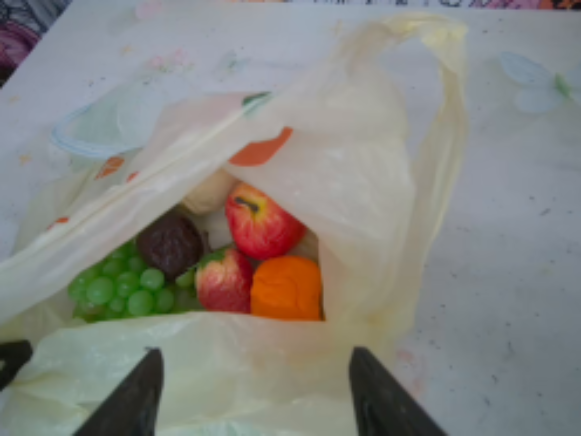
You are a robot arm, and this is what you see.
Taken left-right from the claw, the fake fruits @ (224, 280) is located 2.4 centimetres to the left.
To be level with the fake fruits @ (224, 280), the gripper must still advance 10.5 centimetres.
